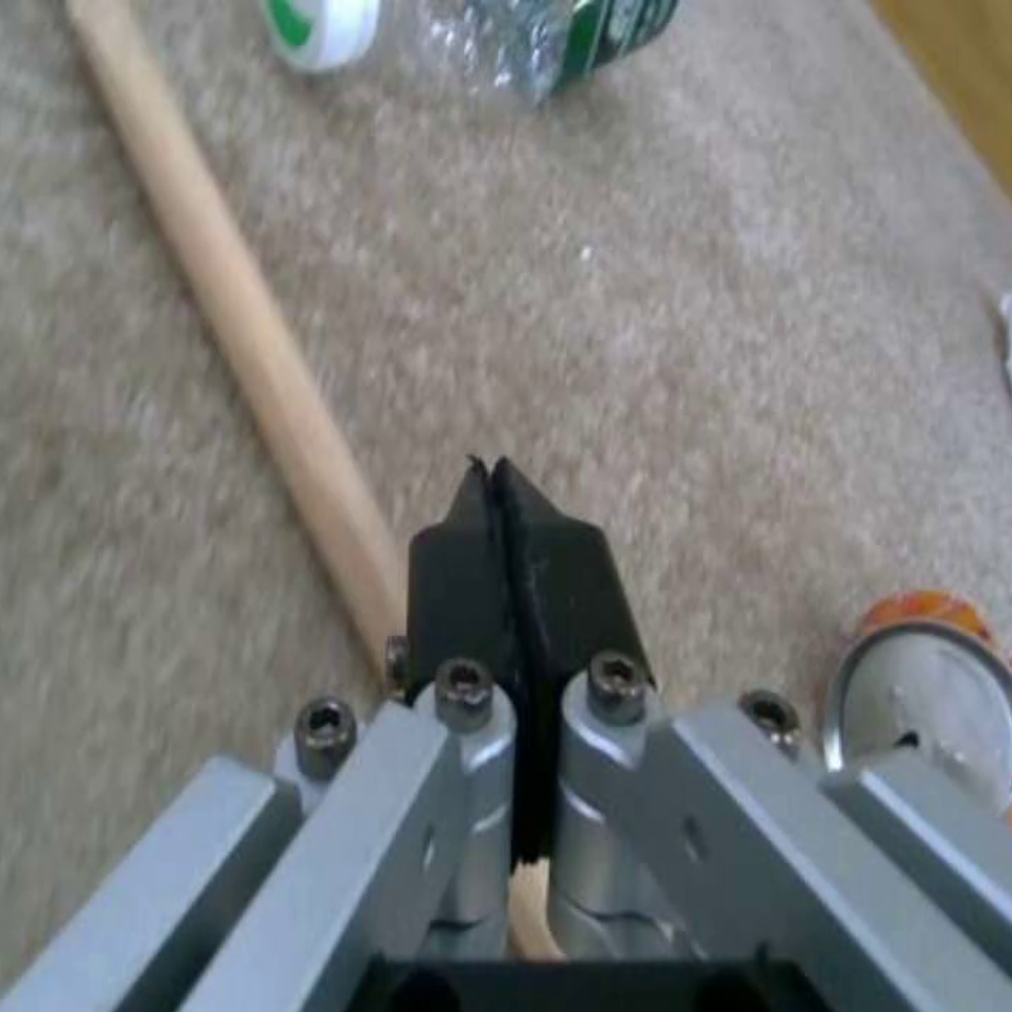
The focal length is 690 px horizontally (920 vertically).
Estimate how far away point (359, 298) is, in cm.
18.5
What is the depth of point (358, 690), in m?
0.15
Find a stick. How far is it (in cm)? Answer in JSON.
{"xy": [232, 314], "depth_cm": 15.7}
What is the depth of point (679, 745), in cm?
7.7
